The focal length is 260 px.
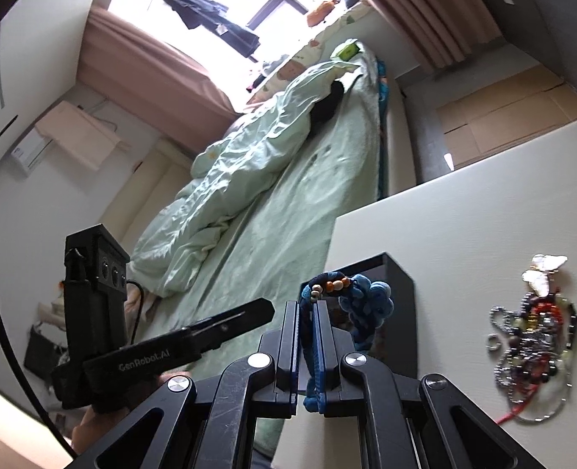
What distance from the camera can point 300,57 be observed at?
57.07 inches

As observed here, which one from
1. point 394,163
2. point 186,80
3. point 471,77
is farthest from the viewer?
point 186,80

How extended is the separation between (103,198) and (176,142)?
0.898 m

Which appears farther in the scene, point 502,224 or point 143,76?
point 143,76

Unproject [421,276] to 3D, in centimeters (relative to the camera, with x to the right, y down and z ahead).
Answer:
(12.9, 4.1, 22.8)

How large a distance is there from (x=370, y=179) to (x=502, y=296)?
418 mm

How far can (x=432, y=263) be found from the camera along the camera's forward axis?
0.224 metres

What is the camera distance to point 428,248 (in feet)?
0.782

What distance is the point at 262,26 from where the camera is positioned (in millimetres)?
2028

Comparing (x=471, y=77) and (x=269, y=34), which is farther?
(x=269, y=34)

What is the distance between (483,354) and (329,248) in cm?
25.4

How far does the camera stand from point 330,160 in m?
0.553

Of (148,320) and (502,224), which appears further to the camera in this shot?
(148,320)

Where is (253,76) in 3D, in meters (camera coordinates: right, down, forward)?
(-0.347, -1.506, 2.160)

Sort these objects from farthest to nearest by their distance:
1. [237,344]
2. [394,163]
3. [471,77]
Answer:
[471,77]
[394,163]
[237,344]

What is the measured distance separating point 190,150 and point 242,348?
2.330 meters

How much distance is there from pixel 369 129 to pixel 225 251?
0.513 m

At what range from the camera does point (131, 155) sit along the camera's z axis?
213.1 cm

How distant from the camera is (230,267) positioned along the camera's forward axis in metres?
0.635

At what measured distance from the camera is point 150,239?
1329 mm

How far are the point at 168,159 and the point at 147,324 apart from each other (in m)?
1.744

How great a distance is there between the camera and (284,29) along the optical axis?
2001mm

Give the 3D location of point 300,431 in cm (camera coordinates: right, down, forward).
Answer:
(1.0, 20.8, 21.8)
